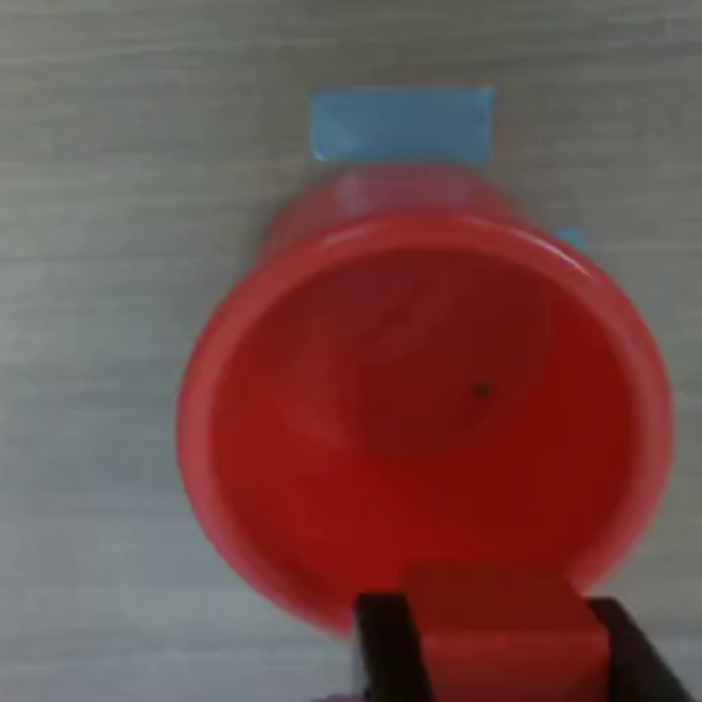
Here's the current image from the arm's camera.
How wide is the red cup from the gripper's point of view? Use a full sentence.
The red cup measures 9.5 centimeters across.
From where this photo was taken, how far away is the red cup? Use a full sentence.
The red cup appears at a camera distance of 27.2 centimeters.
